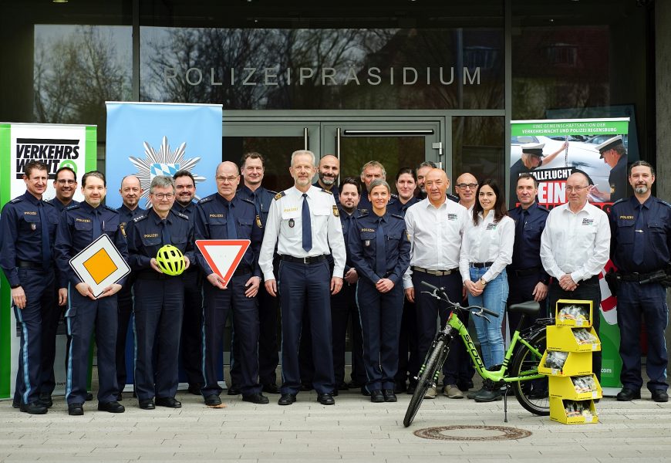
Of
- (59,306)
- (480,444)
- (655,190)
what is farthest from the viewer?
(655,190)

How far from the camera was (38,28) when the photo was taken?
1090 cm

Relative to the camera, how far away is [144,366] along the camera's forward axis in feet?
26.7

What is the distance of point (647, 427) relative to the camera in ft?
23.7

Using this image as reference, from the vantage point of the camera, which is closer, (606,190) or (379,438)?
(379,438)

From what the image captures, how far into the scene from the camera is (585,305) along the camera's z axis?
25.2ft

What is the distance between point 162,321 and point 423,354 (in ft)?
7.68

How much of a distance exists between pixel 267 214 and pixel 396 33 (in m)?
3.30

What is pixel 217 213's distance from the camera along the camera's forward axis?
27.9 feet

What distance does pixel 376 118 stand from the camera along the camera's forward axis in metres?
10.9

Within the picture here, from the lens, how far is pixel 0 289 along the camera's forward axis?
28.3 feet

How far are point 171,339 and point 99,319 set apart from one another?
0.64m

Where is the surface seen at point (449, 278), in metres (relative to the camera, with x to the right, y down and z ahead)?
(1.03, 0.43, 8.60)

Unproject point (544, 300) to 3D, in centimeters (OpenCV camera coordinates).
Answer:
(191, 63, 870)

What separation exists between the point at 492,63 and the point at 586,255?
3.38 metres

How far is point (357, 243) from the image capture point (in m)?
8.48

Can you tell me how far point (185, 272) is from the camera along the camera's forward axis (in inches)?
336

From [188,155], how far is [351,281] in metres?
2.02

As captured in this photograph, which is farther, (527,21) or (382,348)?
(527,21)

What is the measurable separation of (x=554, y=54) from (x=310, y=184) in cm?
406

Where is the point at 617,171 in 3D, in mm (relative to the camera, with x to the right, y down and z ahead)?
(2736, -580, 9250)

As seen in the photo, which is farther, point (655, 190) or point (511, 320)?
point (655, 190)

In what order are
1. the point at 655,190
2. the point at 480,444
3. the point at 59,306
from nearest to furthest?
1. the point at 480,444
2. the point at 59,306
3. the point at 655,190
